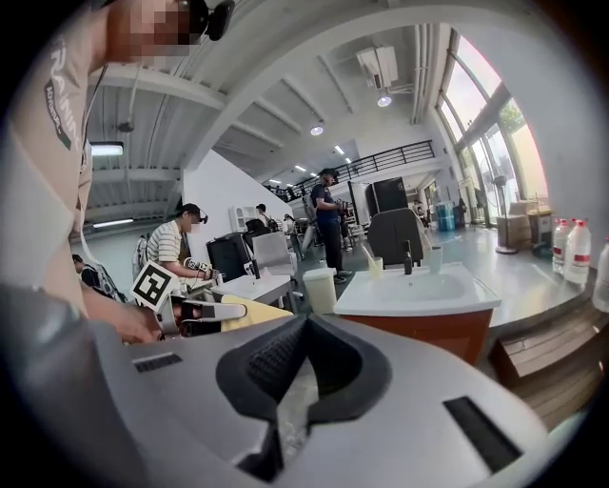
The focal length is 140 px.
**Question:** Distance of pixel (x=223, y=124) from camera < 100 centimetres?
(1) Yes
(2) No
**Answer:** (2)

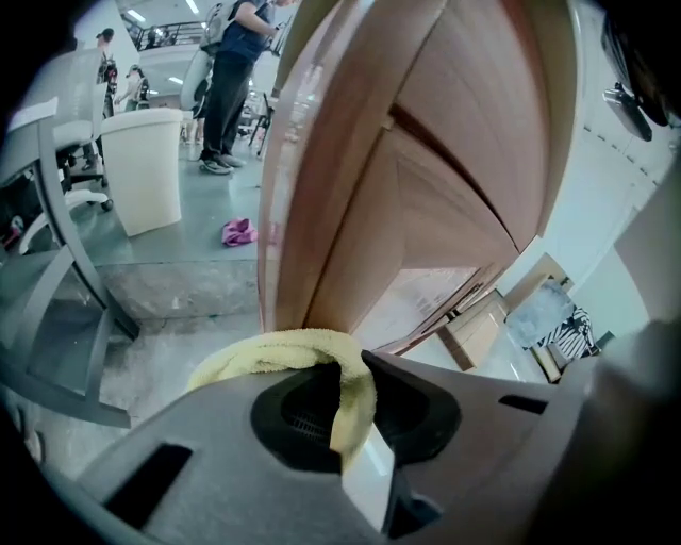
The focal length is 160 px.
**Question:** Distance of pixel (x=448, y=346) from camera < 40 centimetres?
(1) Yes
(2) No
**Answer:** (2)

